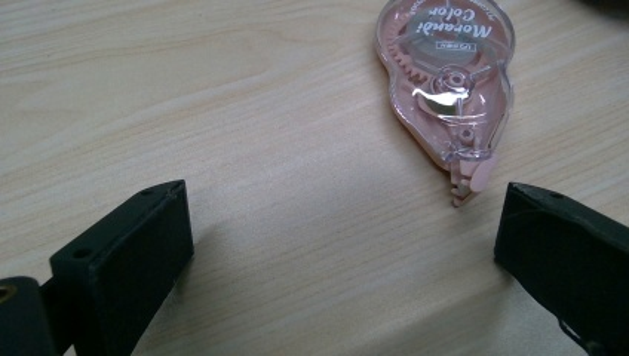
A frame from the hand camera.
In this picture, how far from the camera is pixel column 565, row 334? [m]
The camera is 0.084 m from pixel column 565, row 334.

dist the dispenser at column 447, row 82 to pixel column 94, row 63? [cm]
My estimate is 14.4 cm.

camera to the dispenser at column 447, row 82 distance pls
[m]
About 0.118 m from the camera.

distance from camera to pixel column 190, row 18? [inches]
The depth is 5.8 in.

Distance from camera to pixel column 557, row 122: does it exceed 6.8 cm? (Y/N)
Y

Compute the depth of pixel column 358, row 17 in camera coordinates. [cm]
Approximately 14.7 cm.

